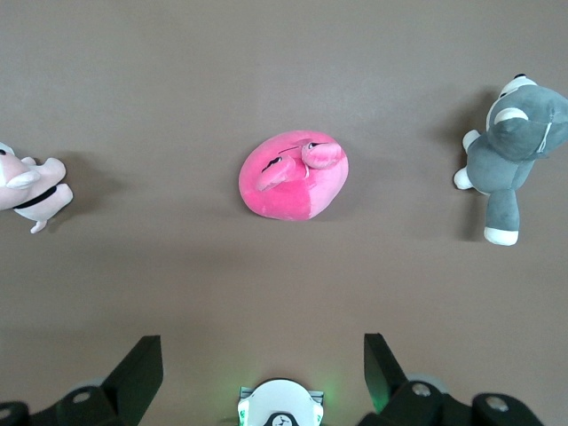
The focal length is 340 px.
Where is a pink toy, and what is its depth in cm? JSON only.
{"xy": [293, 177], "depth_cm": 50.6}
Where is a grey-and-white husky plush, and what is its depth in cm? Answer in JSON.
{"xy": [510, 151], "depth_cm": 54.3}
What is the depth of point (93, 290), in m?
0.710
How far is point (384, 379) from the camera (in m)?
0.116
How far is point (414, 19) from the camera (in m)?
0.611
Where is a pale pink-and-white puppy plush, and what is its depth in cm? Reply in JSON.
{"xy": [27, 186], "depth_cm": 54.7}
